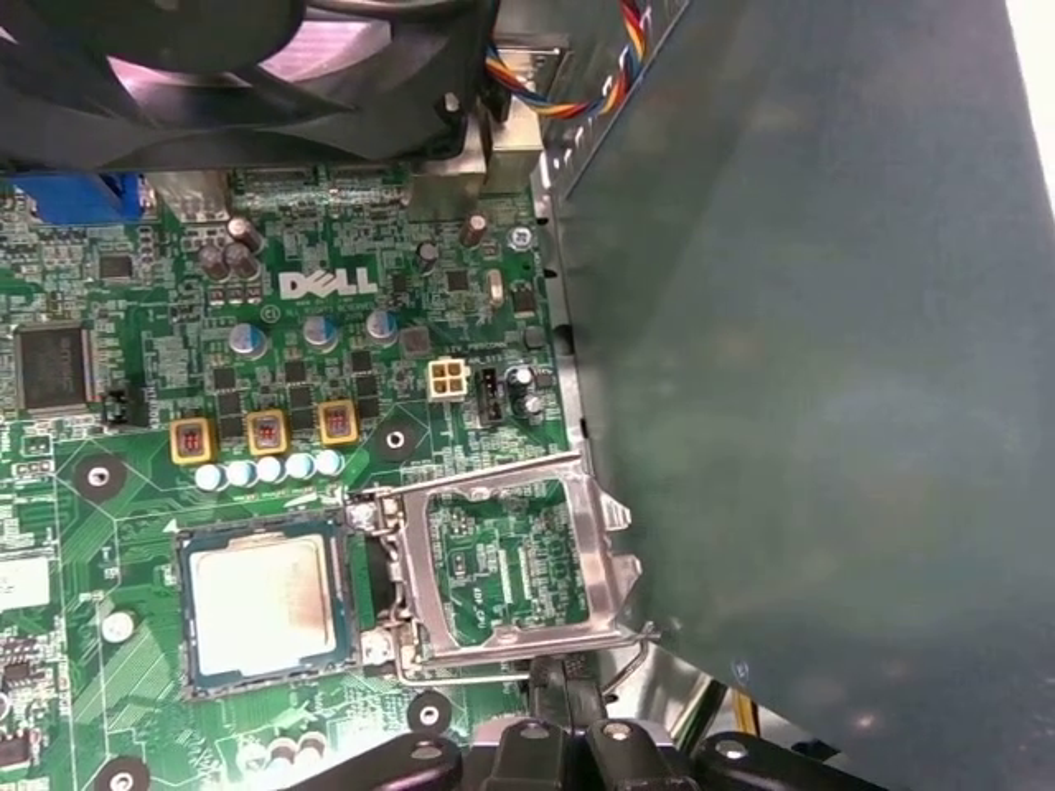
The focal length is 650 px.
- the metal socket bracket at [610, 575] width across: 5.9 cm
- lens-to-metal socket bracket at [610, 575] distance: 16.8 cm
